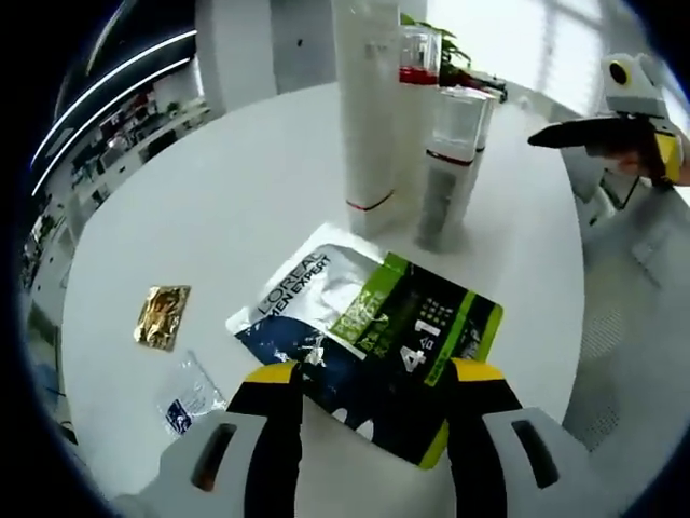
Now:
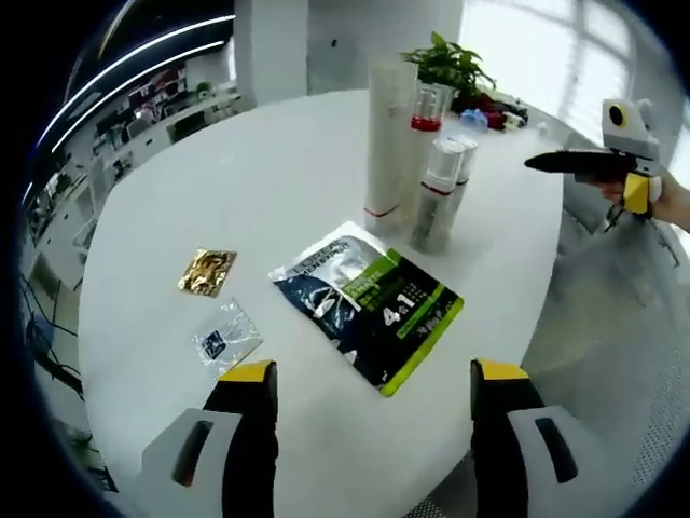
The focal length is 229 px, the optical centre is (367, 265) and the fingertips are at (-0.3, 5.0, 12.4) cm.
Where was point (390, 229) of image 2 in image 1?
[386, 226]
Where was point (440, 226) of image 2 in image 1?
[455, 212]
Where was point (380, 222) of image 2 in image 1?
[369, 218]
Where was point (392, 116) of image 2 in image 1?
[372, 57]
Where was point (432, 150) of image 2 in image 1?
[439, 103]
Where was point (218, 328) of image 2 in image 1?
[179, 396]
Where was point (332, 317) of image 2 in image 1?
[324, 377]
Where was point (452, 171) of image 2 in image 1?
[472, 129]
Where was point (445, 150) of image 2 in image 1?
[461, 98]
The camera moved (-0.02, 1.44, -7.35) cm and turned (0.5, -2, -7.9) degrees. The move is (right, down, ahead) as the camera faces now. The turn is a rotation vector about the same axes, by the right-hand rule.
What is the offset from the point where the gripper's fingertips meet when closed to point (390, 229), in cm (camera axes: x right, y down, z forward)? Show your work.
Same point in image 1: (386, 226)
Lens distortion: small
With the camera's turn undone = (386, 226) rotated by (-0.5, 2, 7.9) degrees = (399, 231)
Parallax in x = 399 - 390 = 9 px, too small to triangulate
Depth: about 26.1 cm
Right of the camera = (x - centre x) * depth / focal length = (390 - 367) * 26.1 / 229 = 2.6 cm
Down from the camera = (y - centre y) * depth / focal length = (229 - 265) * 26.1 / 229 = -4.1 cm
From the fingertips = (right, down, depth) - fingertips = (2.6, -4.1, 26.1) - (-0.3, 5.0, 12.4) = (2.9, -9.1, 13.7) cm
Between the fingers? no
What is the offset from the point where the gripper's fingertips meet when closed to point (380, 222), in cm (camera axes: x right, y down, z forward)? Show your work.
Same point in image 1: (369, 218)
Lens distortion: small
With the camera's turn undone = (369, 218) rotated by (-0.5, 2, 7.9) degrees = (383, 221)
Parallax in x = 383 - 380 = 3 px, too small to triangulate
Depth: about 24.5 cm
Right of the camera = (x - centre x) * depth / focal length = (380 - 367) * 24.5 / 229 = 1.4 cm
Down from the camera = (y - centre y) * depth / focal length = (222 - 265) * 24.5 / 229 = -4.6 cm
From the fingertips = (right, down, depth) - fingertips = (1.4, -4.6, 24.5) - (-0.3, 5.0, 12.4) = (1.7, -9.6, 12.1) cm
Between the fingers? no
